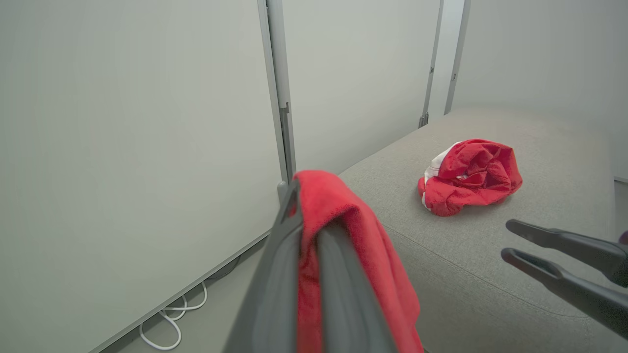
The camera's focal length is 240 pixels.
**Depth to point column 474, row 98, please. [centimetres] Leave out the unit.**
128.3

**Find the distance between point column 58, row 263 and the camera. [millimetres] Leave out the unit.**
443

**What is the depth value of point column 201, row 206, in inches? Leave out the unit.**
25.1

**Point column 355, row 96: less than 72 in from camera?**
Yes

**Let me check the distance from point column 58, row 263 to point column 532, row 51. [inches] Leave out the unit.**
68.4

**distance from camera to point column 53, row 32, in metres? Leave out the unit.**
0.355

